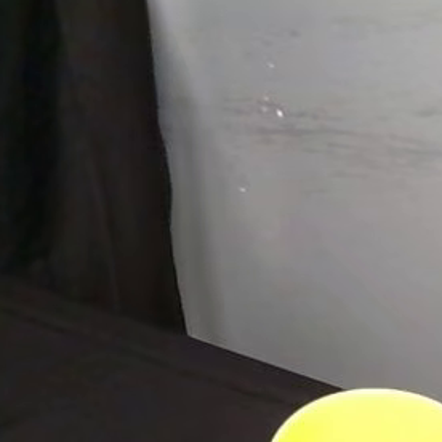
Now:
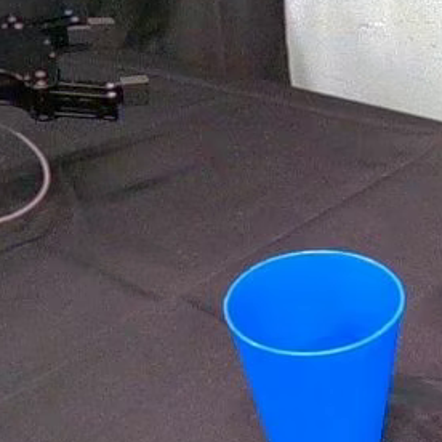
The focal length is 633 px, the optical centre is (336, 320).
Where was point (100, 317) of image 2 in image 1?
out of view
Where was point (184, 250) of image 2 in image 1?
out of view
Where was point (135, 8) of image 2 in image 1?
[15, 235]
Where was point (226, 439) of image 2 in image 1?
out of view
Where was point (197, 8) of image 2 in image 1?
[83, 227]
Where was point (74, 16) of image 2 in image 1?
out of view
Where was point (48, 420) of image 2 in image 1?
out of view
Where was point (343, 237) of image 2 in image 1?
out of view
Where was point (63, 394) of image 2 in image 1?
out of view
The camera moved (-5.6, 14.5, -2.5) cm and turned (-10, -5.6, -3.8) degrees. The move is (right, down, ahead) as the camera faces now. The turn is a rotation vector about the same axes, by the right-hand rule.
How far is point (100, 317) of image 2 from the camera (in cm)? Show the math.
In image 1: out of view, so can't triangulate
Depth ≈ 35.8 cm
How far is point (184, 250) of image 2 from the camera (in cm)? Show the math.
In image 1: out of view, so can't triangulate
Depth ≈ 41.6 cm
